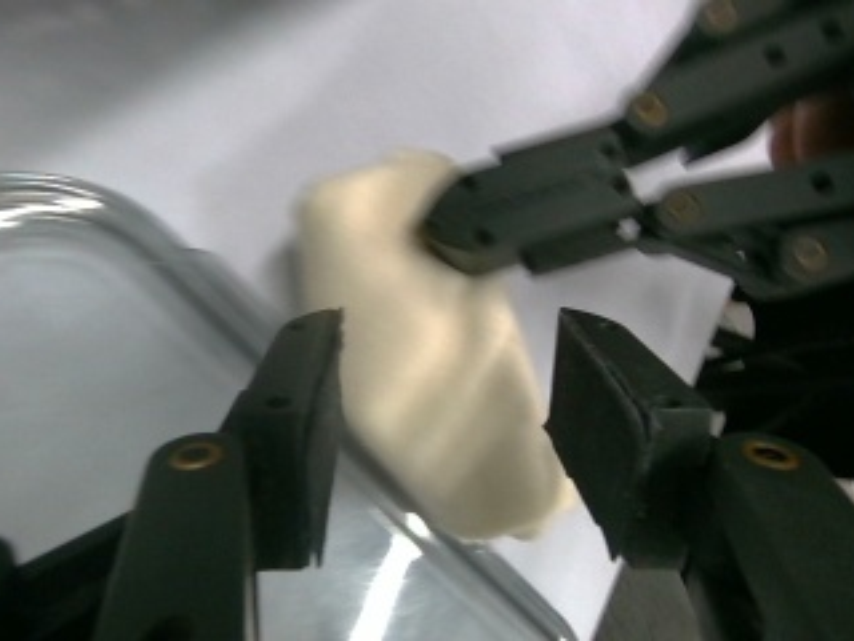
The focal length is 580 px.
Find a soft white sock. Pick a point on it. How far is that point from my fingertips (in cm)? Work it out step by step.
Where the fingertips would meet: pixel (441, 359), depth ~ 11.4 cm
Soft white sock: pixel (444, 412), depth ~ 10.6 cm
Ahead = object depth - fingertip depth = 10.6 - 11.4 = -0.8 cm
Right of the fingertips ~ 0.0 cm
Down from the fingertips ~ 0.9 cm
Total distance = sqrt(ahead**2 + right**2 + down**2) = sqrt((-0.8)**2 + 0.0**2 + 0.9**2) = 1.2 cm
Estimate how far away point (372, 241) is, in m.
0.103
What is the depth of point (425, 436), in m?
0.108
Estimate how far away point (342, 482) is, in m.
0.137
